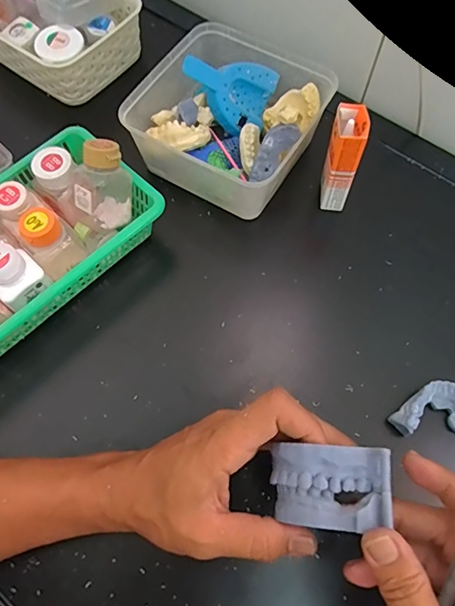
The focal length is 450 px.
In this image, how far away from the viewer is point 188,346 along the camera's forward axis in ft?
1.311

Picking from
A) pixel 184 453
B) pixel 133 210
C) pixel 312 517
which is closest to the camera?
pixel 312 517

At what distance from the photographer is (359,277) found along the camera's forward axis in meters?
0.428

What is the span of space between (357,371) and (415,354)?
0.176 feet

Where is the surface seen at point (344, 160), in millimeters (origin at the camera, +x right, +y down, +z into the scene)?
(102, -124, 392)

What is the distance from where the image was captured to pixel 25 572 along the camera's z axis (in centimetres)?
33.0

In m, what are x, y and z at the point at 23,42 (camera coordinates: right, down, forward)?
(-0.221, -0.283, 0.491)

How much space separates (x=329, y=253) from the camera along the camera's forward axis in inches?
17.31

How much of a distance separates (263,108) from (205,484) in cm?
37.5

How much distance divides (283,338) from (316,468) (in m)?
0.157

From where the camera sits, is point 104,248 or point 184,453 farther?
point 104,248

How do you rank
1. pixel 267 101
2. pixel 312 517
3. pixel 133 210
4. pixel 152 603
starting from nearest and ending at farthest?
1. pixel 312 517
2. pixel 152 603
3. pixel 133 210
4. pixel 267 101

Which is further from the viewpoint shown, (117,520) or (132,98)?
(132,98)

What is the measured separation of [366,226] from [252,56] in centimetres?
20.9

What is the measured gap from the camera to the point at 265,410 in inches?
10.39

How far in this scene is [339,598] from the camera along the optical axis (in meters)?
0.324

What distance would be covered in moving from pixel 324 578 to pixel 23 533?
0.212 metres

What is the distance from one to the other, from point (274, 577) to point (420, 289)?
0.274 meters

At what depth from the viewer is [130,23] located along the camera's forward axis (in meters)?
0.502

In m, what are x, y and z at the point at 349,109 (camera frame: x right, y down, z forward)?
(0.104, -0.166, 0.388)

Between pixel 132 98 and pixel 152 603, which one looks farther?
pixel 132 98

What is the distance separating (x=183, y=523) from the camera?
273 millimetres

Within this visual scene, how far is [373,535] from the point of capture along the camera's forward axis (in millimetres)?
234
